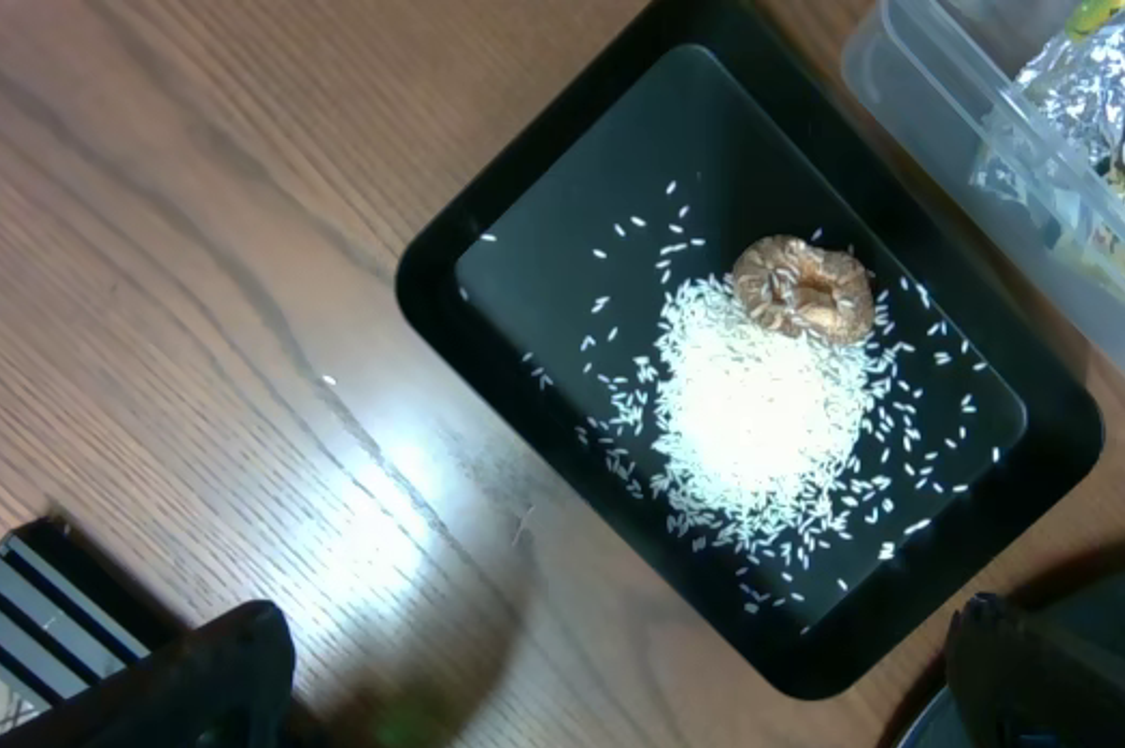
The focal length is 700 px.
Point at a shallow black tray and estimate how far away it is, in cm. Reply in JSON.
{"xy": [446, 280], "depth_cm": 32.0}
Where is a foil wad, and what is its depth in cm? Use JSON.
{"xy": [1083, 78], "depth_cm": 29.4}
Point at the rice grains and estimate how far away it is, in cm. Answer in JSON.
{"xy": [758, 409], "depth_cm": 32.8}
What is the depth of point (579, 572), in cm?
34.4
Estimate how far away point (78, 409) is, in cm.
33.0
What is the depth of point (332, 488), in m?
0.337
